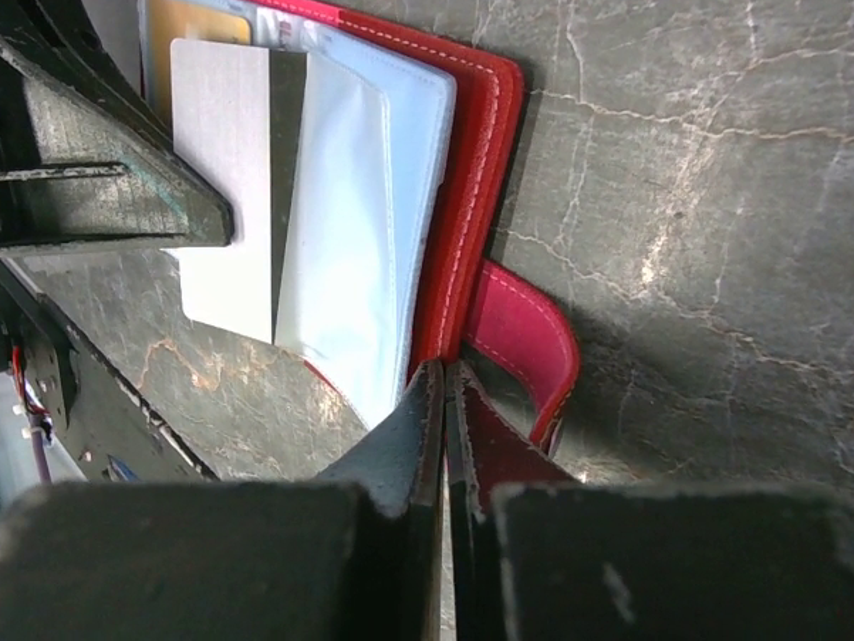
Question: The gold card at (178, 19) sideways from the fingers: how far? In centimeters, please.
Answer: 8.1 cm to the left.

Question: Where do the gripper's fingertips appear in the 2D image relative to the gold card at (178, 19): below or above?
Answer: In the 2D image, the gripper's fingertips are below the gold card at (178, 19).

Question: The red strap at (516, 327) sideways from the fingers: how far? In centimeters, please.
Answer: 1.5 cm to the right.

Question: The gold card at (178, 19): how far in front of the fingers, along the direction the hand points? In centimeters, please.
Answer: Close to 10.1 cm.

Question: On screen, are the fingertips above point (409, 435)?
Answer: Yes.

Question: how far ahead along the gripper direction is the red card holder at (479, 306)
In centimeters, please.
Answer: Around 0.7 cm to go.

